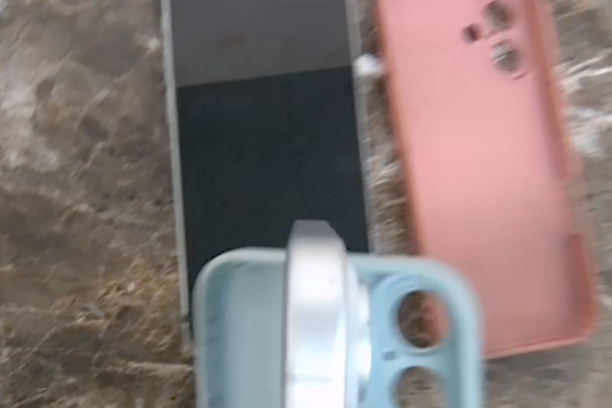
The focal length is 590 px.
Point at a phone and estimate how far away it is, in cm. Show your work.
Position in the image: (264, 95)
Endpoints: (170, 131), (363, 118)
Size in pixels = sqrt((363 - 170)**2 + (131 - 118)**2) = 193 px
Actual size ~ 7.2 cm
Depth = focal length * actual size / size in pixels = 590 * 7.2 / 193 = 22.0 cm
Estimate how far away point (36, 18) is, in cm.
20.4
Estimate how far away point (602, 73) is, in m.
0.268
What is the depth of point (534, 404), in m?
0.234
